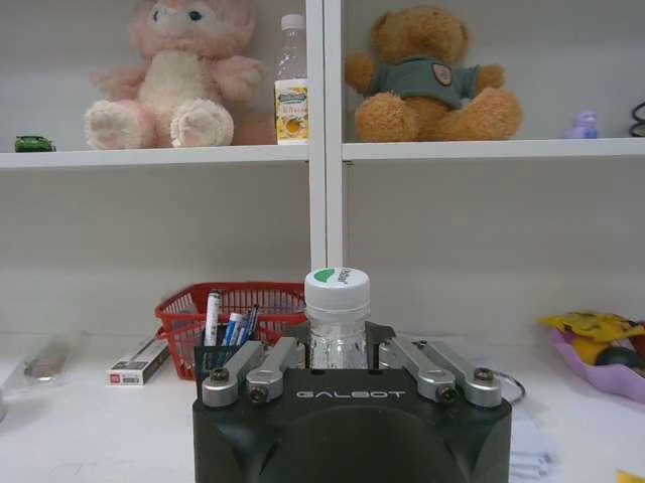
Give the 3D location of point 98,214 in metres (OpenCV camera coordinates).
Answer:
(-0.419, -0.059, 0.751)

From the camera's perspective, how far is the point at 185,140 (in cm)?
49.4

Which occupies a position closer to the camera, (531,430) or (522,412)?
(531,430)

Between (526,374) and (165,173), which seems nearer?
(526,374)

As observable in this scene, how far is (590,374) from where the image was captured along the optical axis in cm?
55.0

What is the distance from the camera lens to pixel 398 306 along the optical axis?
2.377 ft

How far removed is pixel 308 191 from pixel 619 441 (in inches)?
21.60

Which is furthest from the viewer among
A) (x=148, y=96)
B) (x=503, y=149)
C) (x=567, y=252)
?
(x=567, y=252)

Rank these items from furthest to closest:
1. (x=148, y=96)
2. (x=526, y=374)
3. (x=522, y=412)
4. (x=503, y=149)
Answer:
(x=526, y=374)
(x=148, y=96)
(x=522, y=412)
(x=503, y=149)

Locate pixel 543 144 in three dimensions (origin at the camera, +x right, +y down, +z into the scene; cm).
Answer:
(24.8, -11.1, 42.7)

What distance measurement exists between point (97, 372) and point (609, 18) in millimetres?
992

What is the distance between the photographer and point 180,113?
1.603 ft

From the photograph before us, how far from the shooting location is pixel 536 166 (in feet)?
2.15

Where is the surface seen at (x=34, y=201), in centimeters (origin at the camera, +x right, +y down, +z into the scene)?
(-55.0, -8.5, 76.1)

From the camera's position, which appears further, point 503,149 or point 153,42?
point 153,42

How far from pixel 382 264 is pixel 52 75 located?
69.3 centimetres

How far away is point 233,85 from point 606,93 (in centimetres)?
59.2

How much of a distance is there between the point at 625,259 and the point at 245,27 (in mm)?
733

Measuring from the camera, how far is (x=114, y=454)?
17.64 inches

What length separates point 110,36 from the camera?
0.69m

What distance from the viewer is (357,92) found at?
1.909 ft

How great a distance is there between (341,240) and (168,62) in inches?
14.37

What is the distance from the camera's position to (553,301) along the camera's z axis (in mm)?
692
